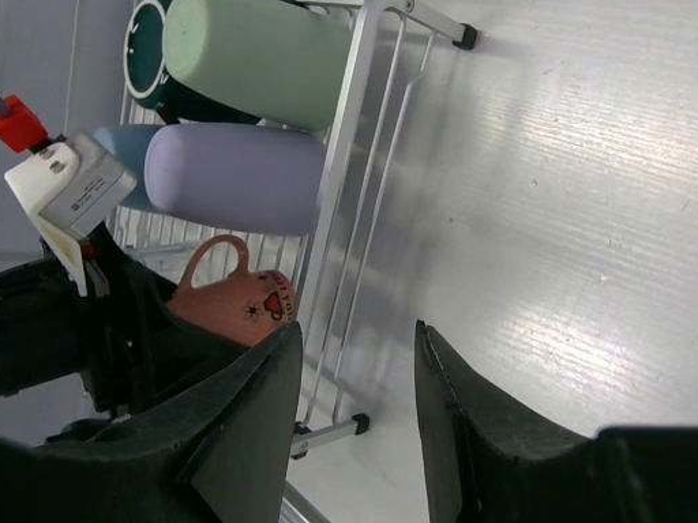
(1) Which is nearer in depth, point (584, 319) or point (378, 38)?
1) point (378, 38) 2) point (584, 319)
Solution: 2)
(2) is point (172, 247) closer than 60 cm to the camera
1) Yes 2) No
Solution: 1)
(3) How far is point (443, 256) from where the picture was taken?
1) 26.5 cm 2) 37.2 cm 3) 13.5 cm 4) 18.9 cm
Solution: 2)
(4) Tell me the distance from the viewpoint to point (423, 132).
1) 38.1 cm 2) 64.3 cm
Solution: 1)
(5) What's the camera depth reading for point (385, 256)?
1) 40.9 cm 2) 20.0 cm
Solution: 1)
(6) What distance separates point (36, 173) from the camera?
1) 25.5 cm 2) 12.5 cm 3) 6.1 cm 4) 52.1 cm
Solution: 1)
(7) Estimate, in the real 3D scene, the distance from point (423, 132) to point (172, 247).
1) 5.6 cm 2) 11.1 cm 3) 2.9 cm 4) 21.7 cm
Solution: 4)
